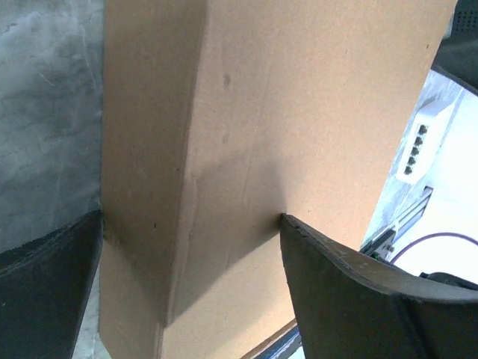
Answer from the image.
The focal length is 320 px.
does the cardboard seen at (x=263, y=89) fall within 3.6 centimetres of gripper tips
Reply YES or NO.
NO
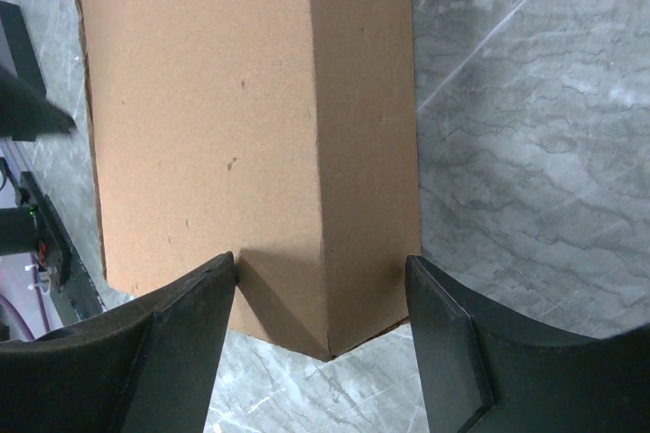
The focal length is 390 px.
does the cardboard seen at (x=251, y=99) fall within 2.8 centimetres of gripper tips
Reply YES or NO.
NO
